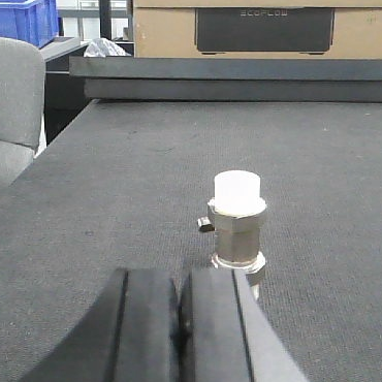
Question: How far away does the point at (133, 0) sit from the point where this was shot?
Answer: 905 mm

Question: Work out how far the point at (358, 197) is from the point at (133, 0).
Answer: 586 mm

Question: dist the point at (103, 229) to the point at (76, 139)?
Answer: 274 mm

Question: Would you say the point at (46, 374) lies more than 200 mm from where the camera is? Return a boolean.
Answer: False

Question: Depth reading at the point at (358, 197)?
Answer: 526 mm

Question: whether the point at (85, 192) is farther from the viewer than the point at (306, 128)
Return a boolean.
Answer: False

